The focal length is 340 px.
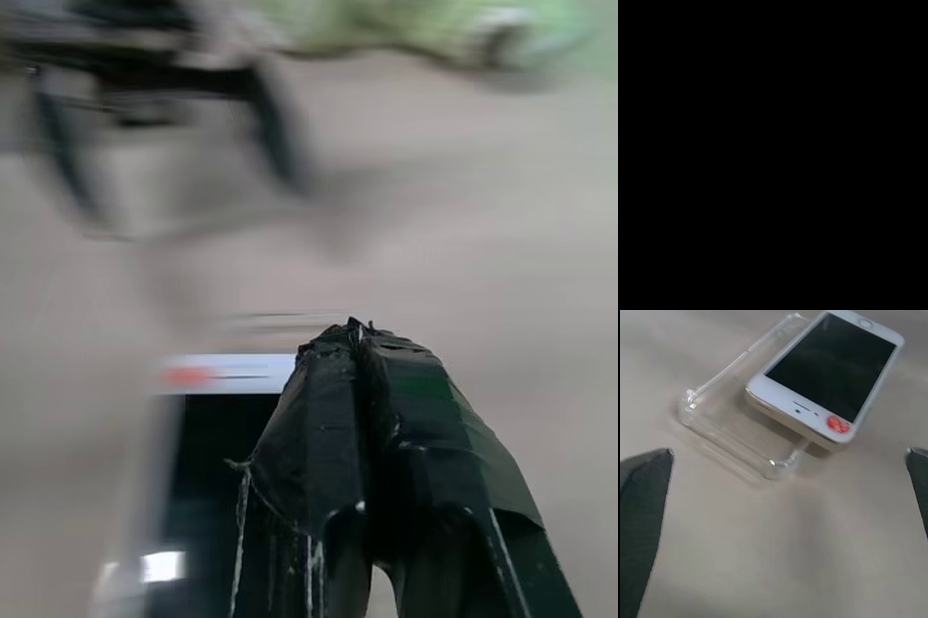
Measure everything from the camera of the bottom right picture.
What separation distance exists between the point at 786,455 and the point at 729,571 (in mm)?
61

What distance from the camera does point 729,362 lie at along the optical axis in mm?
180

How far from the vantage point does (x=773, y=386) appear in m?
0.164

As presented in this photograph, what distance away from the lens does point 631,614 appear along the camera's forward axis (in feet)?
0.231

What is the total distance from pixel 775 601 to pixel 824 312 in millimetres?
190

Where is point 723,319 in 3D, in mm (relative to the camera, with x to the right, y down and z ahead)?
(-31, -89, 201)

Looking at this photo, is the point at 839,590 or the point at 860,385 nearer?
the point at 839,590

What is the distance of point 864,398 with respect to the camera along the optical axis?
0.582ft

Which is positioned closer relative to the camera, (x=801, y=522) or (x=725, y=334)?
(x=801, y=522)

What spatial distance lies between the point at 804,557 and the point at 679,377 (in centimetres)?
10.3

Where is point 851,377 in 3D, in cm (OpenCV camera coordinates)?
(4.3, -4.8, 18.6)

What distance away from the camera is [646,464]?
0.077 m

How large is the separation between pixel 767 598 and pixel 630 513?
0.059 m

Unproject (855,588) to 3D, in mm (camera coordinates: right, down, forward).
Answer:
(28, 42, 117)

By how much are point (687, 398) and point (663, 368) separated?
2.2 cm

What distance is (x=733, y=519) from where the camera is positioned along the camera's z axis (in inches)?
4.91

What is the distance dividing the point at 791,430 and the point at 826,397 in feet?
0.082

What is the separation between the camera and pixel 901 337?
23.1 cm

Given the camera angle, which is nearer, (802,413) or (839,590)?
(839,590)

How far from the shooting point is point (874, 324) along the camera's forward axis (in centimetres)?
23.4

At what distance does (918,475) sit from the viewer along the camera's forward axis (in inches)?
3.75
